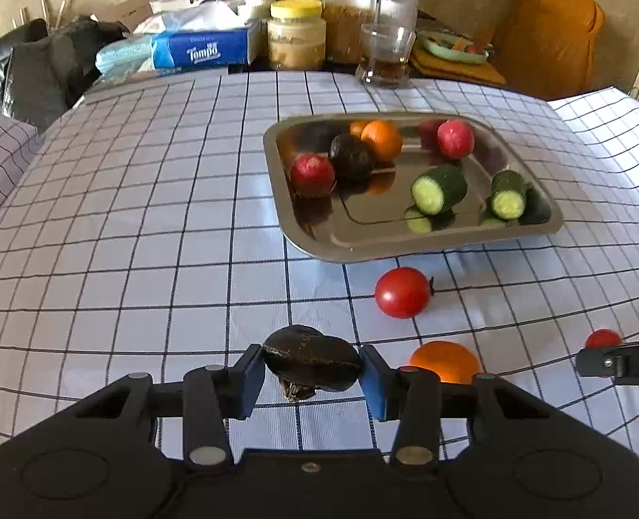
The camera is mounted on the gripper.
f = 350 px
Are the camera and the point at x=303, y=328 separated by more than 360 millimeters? no
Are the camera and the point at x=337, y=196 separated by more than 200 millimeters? yes
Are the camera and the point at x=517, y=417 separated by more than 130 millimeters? no
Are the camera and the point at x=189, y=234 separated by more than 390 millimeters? no
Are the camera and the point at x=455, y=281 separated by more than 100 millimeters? yes
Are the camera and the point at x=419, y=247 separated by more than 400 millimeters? no
